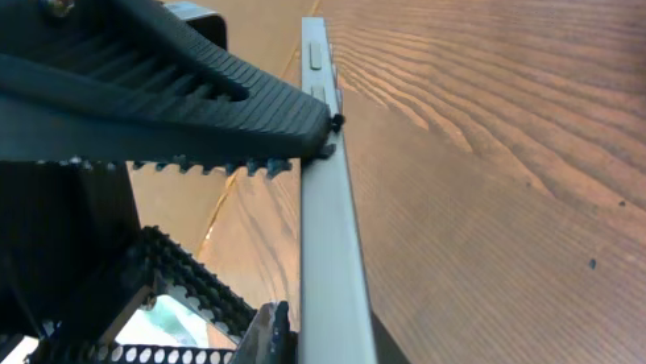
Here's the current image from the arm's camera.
<question>In terms of depth, which comes first from the camera: point (584, 56) or point (114, 191)?</question>
<answer>point (114, 191)</answer>
<question>Tell me the distance from the viewpoint to point (298, 115).</question>
<answer>7.0 cm</answer>
<question>So is point (70, 286) further from the camera than 20 cm, would you say? (yes/no)</question>
<answer>no</answer>
<question>camera to point (317, 124) distance pls</question>
<answer>6.9 cm</answer>
